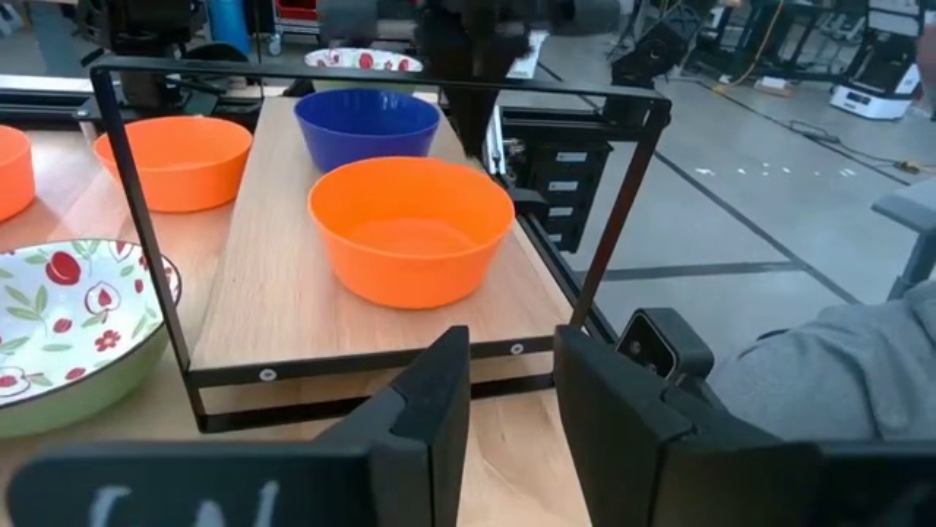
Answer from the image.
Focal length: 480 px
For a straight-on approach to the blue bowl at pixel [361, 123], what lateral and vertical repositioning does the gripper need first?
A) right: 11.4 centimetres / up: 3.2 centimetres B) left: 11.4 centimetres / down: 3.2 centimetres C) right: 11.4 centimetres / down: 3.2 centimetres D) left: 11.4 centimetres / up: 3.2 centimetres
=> D
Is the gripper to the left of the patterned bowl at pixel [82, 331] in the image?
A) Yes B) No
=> B
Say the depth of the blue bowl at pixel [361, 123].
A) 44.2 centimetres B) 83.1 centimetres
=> A
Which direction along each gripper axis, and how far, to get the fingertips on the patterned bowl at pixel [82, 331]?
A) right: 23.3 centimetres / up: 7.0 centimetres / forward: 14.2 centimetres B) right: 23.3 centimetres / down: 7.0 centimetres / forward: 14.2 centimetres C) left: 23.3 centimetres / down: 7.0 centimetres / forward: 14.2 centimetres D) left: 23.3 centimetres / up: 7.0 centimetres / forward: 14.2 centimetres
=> C
